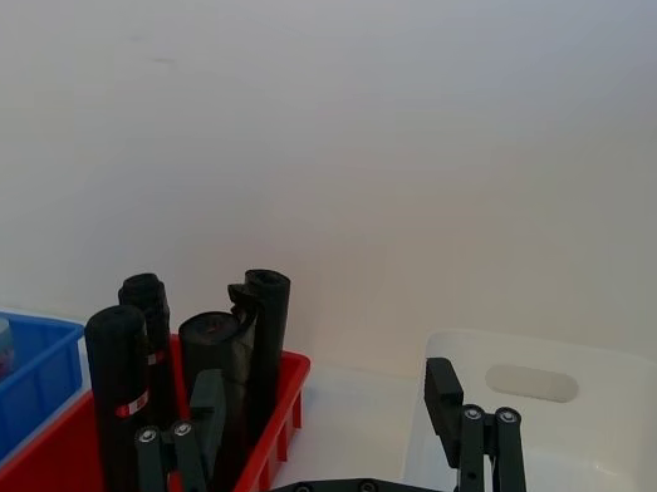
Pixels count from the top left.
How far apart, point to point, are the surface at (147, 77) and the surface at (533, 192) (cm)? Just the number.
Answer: 42.7
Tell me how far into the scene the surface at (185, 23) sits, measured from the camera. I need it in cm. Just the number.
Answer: 50.9
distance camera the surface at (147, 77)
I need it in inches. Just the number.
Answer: 21.3
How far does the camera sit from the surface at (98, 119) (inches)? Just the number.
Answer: 22.6
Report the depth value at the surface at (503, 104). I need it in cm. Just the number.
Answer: 45.7
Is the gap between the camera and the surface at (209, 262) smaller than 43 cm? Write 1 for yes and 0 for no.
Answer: 0
